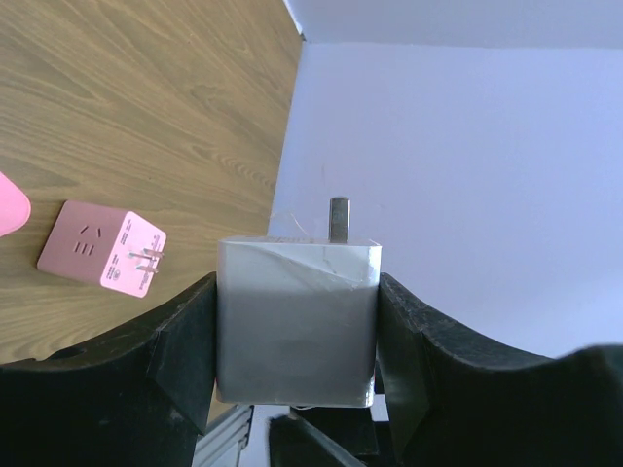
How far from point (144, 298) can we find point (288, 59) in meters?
0.49

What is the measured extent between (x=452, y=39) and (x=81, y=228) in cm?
68.5

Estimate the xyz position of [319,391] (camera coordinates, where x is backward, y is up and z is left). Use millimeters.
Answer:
(-127, -51, -2)

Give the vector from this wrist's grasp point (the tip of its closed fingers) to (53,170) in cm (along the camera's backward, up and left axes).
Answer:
(-13.7, 6.8, 19.3)

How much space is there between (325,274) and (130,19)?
0.34 meters

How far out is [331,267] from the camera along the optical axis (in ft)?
0.41

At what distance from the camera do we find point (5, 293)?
0.27 metres

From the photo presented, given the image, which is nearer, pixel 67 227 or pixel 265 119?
pixel 67 227

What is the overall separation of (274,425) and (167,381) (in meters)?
0.05

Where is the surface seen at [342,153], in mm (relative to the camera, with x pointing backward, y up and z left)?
(-739, 166, -54)

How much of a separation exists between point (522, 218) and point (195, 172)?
0.54 meters

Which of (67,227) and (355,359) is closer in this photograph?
(355,359)

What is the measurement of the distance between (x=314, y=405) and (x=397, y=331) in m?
0.04

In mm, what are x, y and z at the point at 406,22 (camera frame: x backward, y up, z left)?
(-664, 380, -162)

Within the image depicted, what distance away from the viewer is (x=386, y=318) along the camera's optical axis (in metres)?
0.12

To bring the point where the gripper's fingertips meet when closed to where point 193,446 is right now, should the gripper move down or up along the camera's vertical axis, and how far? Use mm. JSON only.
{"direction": "down", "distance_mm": 46}

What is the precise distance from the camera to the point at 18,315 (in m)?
0.28

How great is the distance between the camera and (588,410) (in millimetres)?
37

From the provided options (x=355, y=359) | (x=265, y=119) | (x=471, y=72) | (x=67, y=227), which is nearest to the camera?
(x=355, y=359)

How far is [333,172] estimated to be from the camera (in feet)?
2.43

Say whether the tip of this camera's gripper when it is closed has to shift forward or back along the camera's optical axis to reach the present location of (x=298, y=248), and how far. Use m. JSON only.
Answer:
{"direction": "back", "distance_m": 0.024}

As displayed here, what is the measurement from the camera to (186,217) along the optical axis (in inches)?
18.24

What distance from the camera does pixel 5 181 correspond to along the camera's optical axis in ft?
0.69

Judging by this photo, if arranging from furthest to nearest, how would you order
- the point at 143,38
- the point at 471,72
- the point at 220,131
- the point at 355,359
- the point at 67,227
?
the point at 471,72 > the point at 220,131 > the point at 143,38 > the point at 67,227 > the point at 355,359

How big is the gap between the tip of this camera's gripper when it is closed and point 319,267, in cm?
2.6

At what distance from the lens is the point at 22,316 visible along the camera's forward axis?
282 mm

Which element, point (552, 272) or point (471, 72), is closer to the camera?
point (552, 272)
